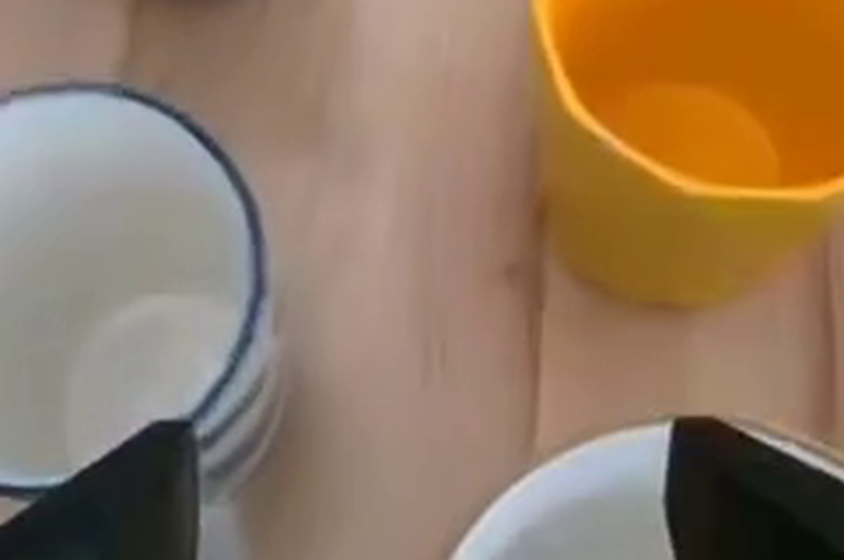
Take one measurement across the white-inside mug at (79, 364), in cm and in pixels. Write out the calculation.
True size ≈ 7.9 cm
Opposite edges: (5, 491), (213, 139)
Size in pixels = √((213 - 5)² + (491 - 139)²) = 409 px
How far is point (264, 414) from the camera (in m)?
0.264
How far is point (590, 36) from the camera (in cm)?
29.5
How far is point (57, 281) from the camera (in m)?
0.273
